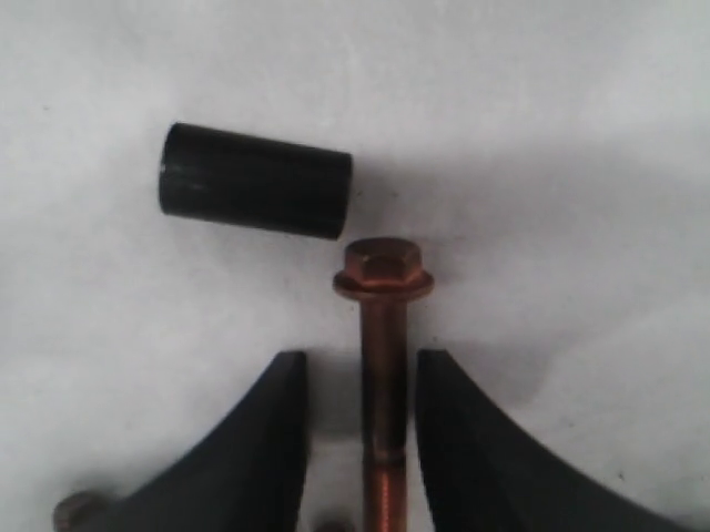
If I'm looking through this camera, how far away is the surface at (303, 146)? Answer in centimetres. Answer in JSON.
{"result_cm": 12.1}
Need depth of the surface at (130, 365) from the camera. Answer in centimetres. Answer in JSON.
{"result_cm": 13.3}
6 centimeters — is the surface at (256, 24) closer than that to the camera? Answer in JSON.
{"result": false}
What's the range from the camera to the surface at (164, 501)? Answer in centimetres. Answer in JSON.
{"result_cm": 6.6}
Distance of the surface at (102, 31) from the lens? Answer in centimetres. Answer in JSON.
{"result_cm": 12.1}
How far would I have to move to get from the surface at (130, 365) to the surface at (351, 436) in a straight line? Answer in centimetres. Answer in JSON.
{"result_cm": 5.8}
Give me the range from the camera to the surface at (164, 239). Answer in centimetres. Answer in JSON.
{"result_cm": 12.9}
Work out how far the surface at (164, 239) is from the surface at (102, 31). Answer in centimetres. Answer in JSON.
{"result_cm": 4.8}
